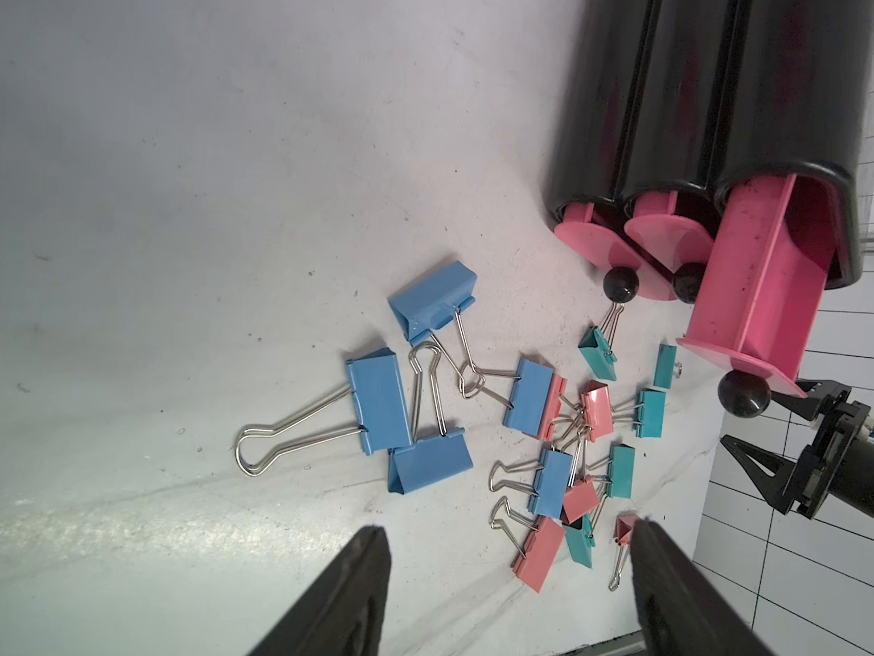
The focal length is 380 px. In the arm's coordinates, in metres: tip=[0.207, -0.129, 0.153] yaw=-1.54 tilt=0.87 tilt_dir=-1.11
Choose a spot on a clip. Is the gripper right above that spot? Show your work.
Clip: at (375, 386)
Where the gripper would land: (292, 402)
Error right in the picture ≈ 0.038 m
Error up in the picture ≈ 0.002 m
Picture right, in the arm's axes = (cos(yaw), sin(yaw)) = (cos(-1.54), sin(-1.54)) = (0.031, -1.000)
Picture up, in the arm's axes = (-sin(yaw), cos(yaw)) = (1.000, 0.031)
Move = error right · picture right + error up · picture up = 0.038 · (0.031, -1.000) + 0.002 · (1.000, 0.031) = (0.003, -0.038) m
Goal = tip + move = (0.207, -0.129) + (0.003, -0.038) = (0.210, -0.167) m
Distance to move = √(0.003² + (-0.038)²) = 0.038 m
Lined up (within 0.02 m)? 0.038 ≥ 0.02, so no
